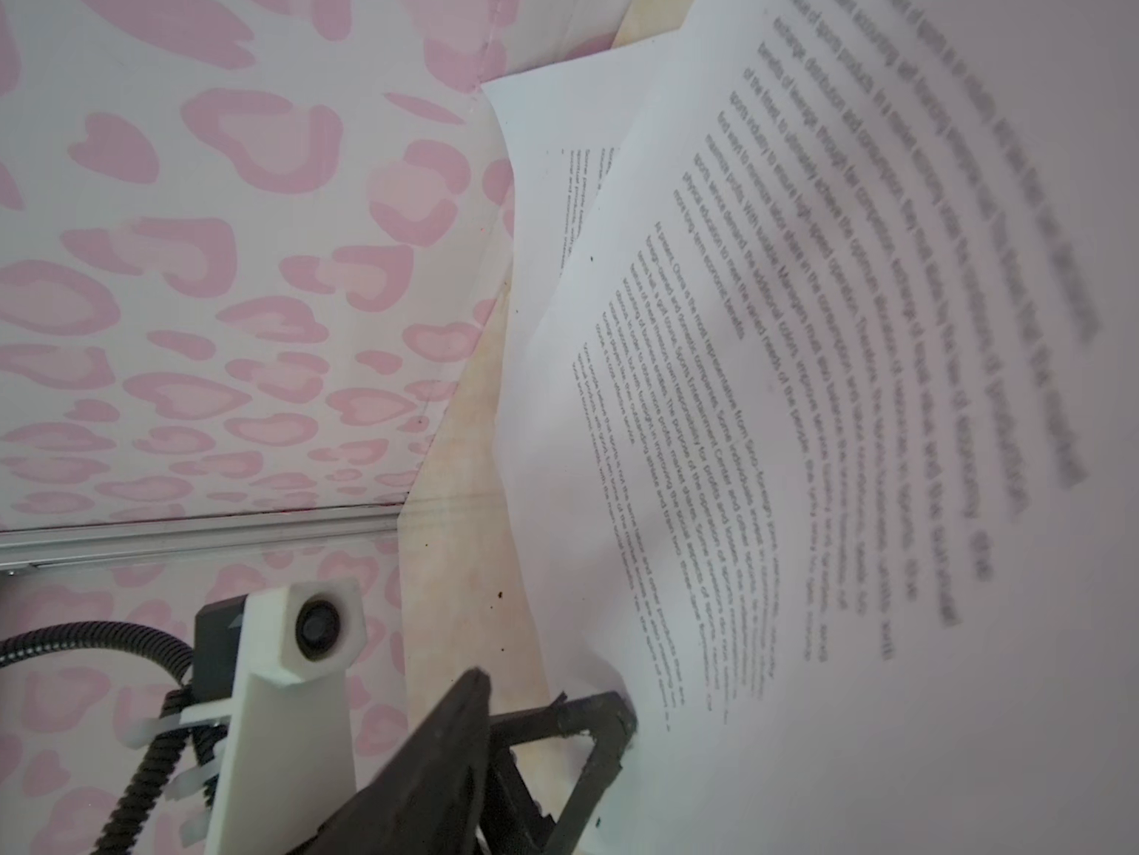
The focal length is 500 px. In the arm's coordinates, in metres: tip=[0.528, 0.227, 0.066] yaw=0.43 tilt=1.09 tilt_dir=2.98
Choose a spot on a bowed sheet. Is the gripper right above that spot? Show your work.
Bowed sheet: at (933, 505)
Going straight down, the gripper lands at: (810, 639)
Offset right in the image: about 0.030 m
Offset up in the image: about 0.034 m
Image right, in the arm's axes = (cos(yaw), sin(yaw)) = (cos(0.43), sin(0.43)) = (0.909, 0.417)
Image up, in the arm's axes = (-sin(yaw), cos(yaw)) = (-0.417, 0.909)
Move = offset right * image right + offset up * image up = 0.030 * (0.909, 0.417) + 0.034 * (-0.417, 0.909) = (0.013, 0.043) m
New position = tip + move = (0.528, 0.227) + (0.013, 0.043) = (0.541, 0.270) m
Length of the move = sqrt(0.013^2 + 0.043^2) = 0.045 m
Lined up (within 0.02 m)? 0.045 >= 0.02, so no
